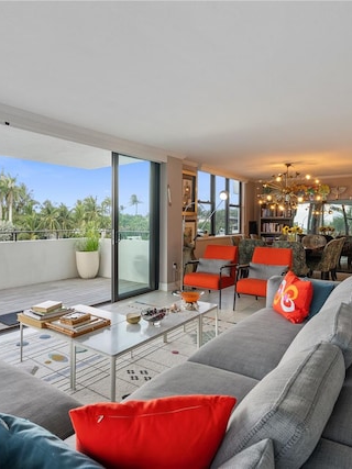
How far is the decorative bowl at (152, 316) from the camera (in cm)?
297.5
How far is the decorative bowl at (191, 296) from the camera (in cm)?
332.8
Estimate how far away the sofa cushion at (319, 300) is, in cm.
292.0
